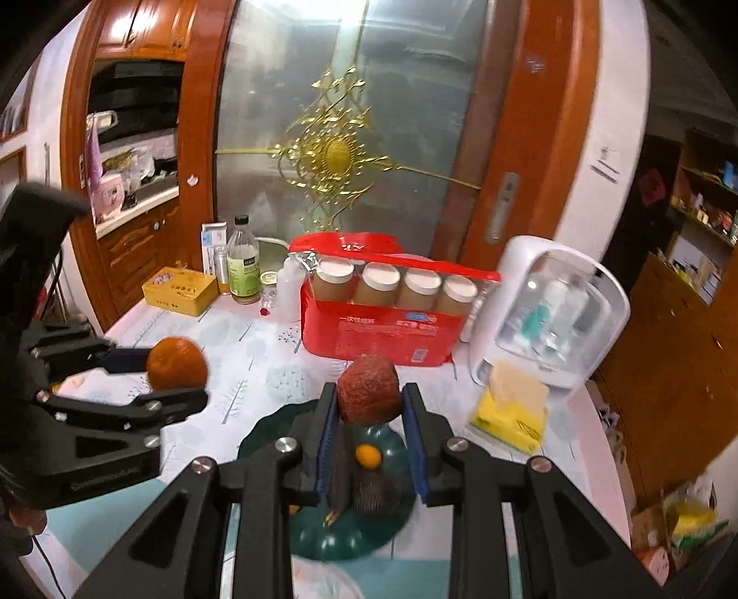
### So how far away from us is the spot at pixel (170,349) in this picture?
14.4 centimeters

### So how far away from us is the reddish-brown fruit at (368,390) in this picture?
10.6 centimeters

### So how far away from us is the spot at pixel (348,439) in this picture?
36.9 centimeters

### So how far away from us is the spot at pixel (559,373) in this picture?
42.7 centimeters

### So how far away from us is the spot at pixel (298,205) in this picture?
58.8 centimeters

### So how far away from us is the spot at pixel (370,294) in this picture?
41.9 centimeters

